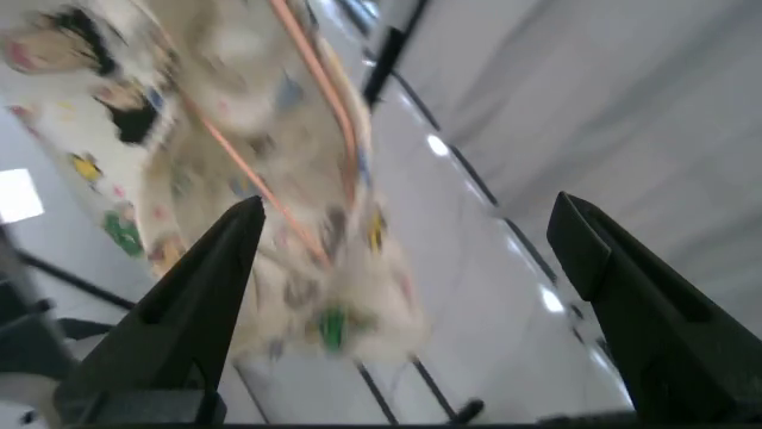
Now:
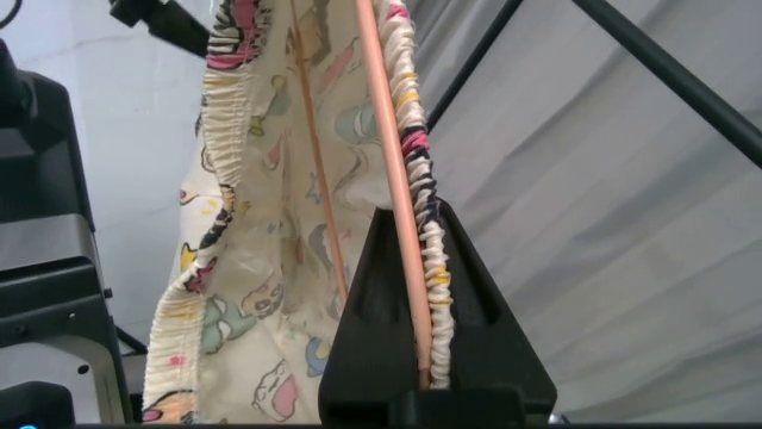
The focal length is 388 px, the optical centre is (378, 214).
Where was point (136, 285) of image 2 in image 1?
[116, 248]
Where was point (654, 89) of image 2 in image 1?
out of view
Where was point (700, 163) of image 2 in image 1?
[726, 24]
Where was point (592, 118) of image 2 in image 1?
out of view
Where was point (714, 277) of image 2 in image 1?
[731, 153]
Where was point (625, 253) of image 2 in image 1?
[633, 138]
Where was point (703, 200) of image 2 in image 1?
[725, 68]
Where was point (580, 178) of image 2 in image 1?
[582, 60]
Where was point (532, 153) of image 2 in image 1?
[527, 37]
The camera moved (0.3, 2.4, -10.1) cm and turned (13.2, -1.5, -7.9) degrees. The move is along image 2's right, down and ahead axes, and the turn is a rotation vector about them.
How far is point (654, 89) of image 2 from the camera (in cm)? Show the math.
Same point in image 1: out of view, so can't triangulate
Estimated depth ≈ 114.9 cm
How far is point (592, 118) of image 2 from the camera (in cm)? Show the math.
Same point in image 1: out of view, so can't triangulate
Estimated depth ≈ 130.8 cm
